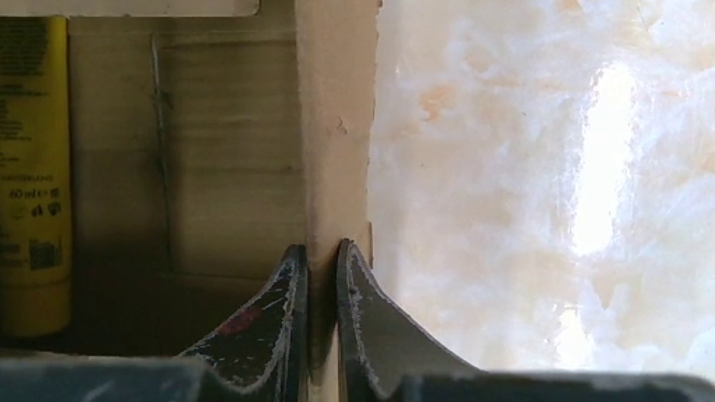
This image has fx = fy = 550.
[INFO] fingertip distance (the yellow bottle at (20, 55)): 114 millimetres
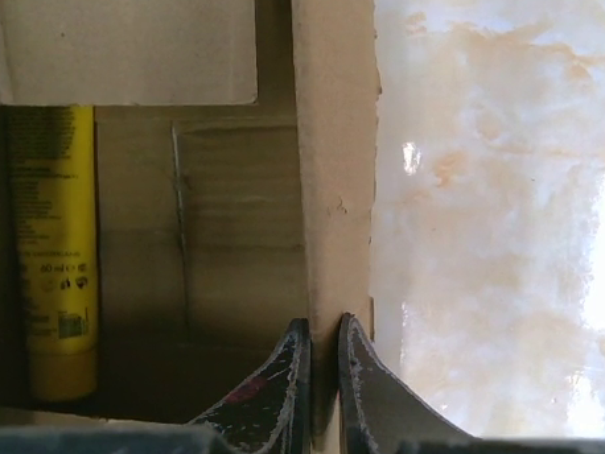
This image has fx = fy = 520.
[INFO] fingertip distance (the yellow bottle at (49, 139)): 149 millimetres
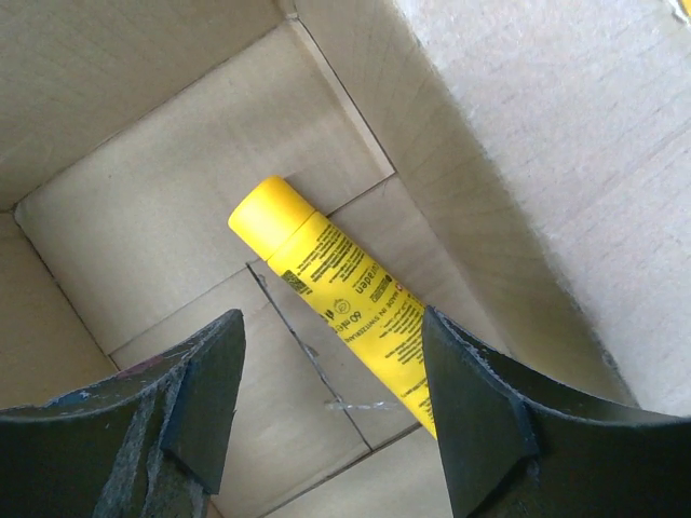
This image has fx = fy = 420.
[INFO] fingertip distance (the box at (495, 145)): 84 millimetres
